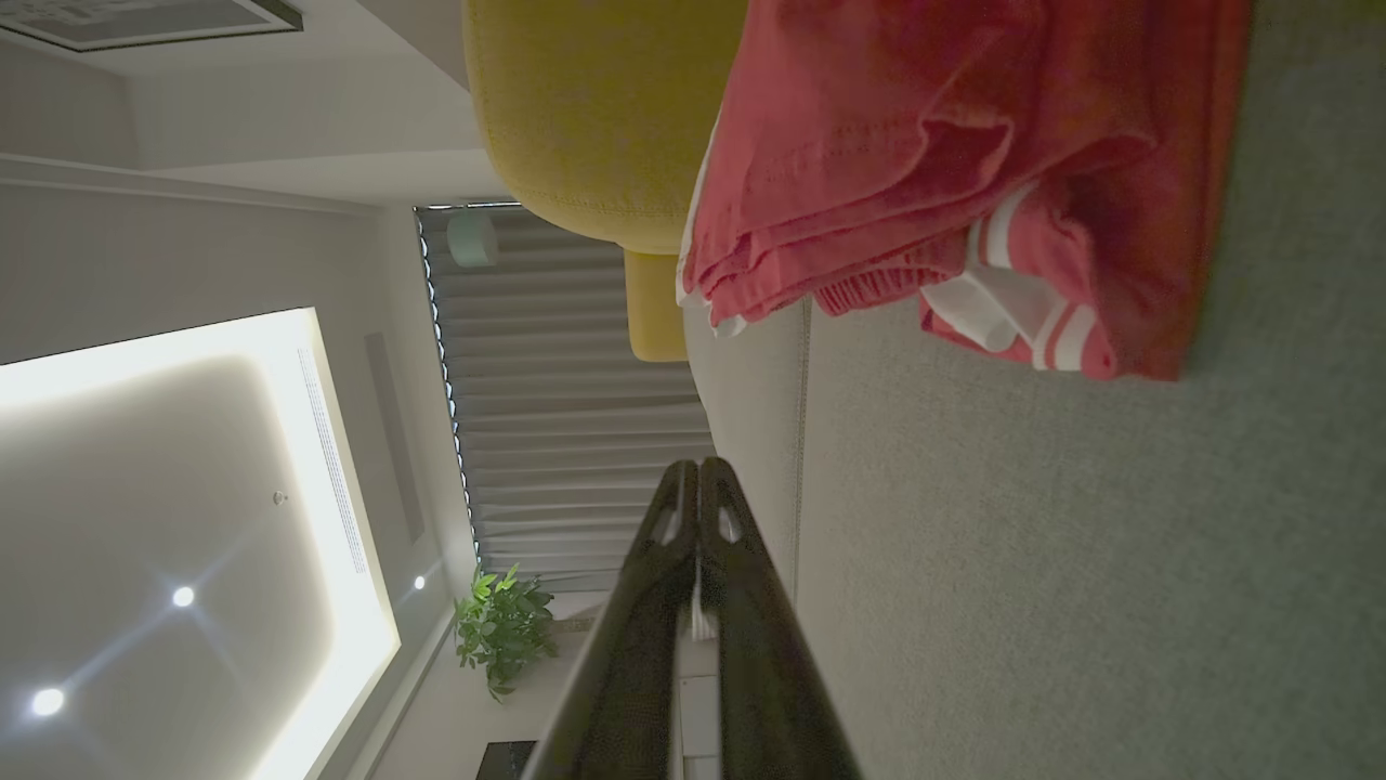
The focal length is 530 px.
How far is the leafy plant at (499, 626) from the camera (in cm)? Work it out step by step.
Physical size ~ 73.2 cm
Edges: (459, 659), (543, 591)
Size in pixels = sqrt((543 - 459)**2 + (659 - 591)**2) = 108 px
Distance from the camera = focal length * physical size / size in pixels = 530 * 73.2 / 108 = 359.2 cm
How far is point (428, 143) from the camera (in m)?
1.681
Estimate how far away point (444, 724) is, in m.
3.271
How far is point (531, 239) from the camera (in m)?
3.662
